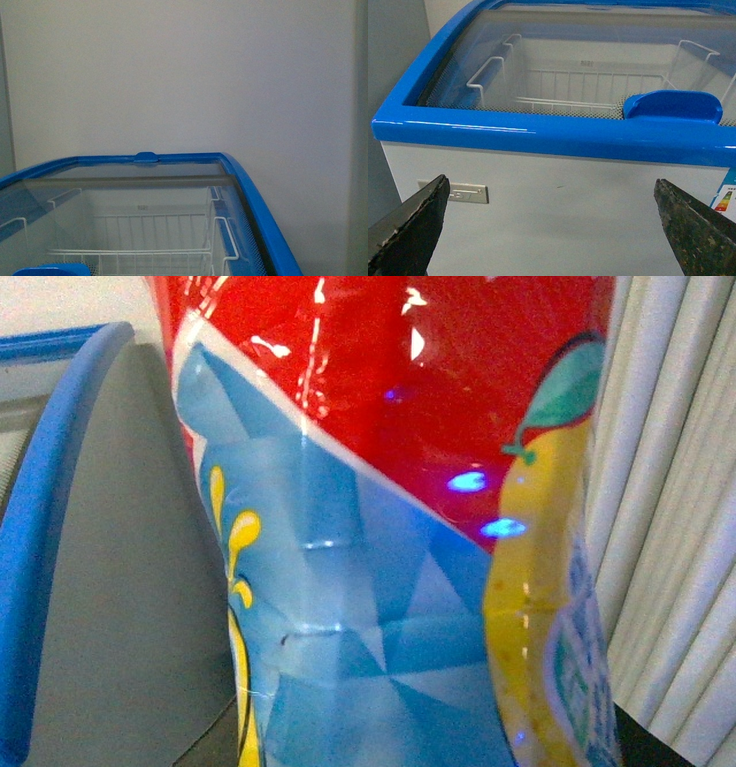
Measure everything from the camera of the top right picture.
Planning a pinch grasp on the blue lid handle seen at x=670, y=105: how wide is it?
0.025 m

